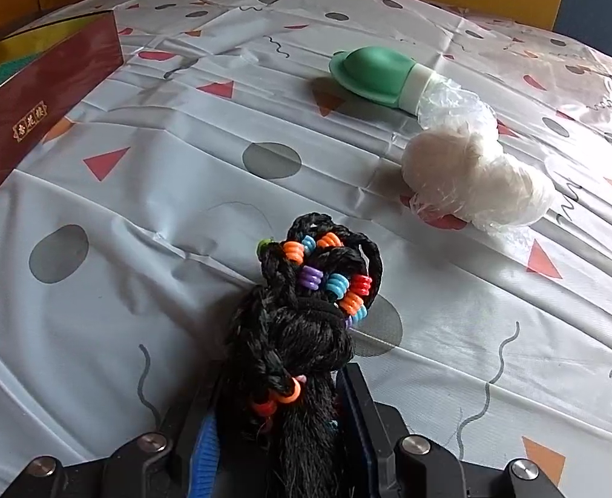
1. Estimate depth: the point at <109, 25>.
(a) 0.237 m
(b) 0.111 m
(a)
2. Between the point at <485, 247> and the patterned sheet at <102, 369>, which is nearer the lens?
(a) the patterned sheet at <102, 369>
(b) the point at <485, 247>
(a)
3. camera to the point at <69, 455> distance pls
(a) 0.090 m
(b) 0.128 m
(a)
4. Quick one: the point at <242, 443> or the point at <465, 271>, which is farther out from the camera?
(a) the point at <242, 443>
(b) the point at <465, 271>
(b)
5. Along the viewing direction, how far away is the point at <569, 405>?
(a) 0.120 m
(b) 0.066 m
(a)
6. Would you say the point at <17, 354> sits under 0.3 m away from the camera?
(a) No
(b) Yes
(b)
